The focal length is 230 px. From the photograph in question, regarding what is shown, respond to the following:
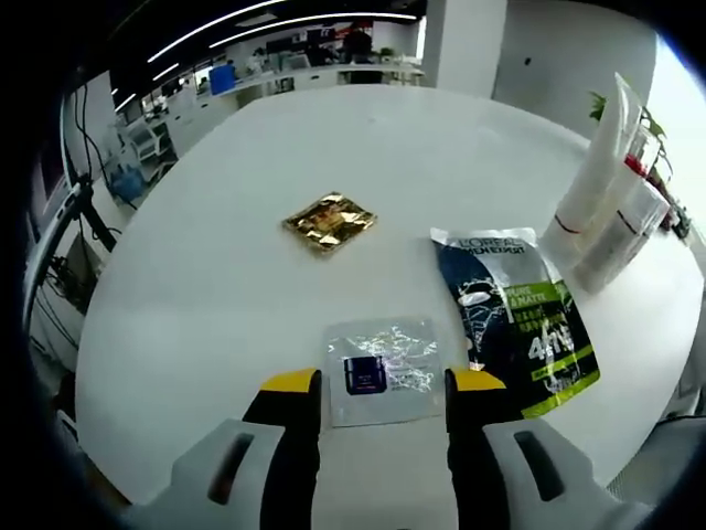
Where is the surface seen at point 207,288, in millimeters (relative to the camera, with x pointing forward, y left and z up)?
(156, 139, -14)

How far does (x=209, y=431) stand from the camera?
0.093 metres

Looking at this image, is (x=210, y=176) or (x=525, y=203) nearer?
(x=525, y=203)

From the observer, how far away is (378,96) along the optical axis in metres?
0.548

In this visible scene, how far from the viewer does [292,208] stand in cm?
21.3

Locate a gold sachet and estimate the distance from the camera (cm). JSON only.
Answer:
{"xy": [329, 220], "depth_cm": 20.1}

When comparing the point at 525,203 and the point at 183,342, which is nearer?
the point at 183,342

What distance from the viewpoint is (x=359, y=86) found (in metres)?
0.684

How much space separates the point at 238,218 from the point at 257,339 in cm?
13.8

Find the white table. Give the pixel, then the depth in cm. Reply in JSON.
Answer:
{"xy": [221, 299], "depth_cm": 15.1}

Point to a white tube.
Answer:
(596, 166)

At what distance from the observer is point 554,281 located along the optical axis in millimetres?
163

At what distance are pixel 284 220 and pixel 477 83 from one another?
2.901 m

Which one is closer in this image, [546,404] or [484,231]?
[546,404]

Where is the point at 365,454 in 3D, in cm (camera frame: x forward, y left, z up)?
(9.8, 0.6, -9.9)

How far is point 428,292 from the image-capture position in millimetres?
160

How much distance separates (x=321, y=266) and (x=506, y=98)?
3461mm

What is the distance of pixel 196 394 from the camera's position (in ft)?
0.347

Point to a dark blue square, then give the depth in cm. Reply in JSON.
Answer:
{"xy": [366, 375], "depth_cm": 12.5}

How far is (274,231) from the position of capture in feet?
0.636

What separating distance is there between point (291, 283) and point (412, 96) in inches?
27.76
